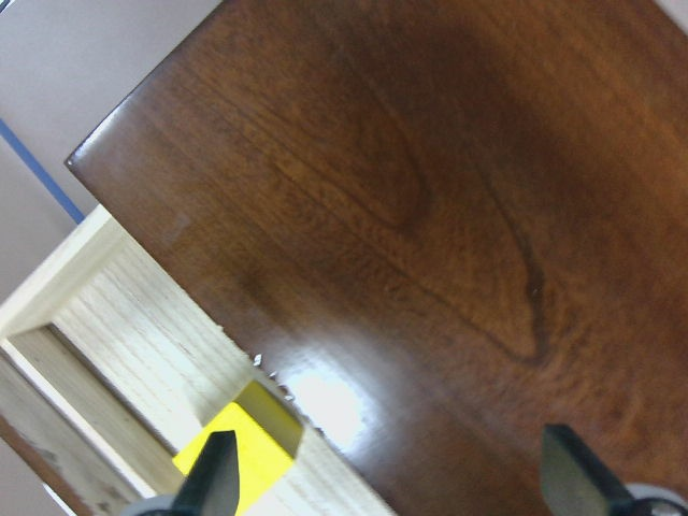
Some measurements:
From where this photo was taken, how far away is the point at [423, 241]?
Approximately 23.8 centimeters.
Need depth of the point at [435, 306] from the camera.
Maybe 23.9 centimeters.
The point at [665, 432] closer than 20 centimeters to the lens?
no
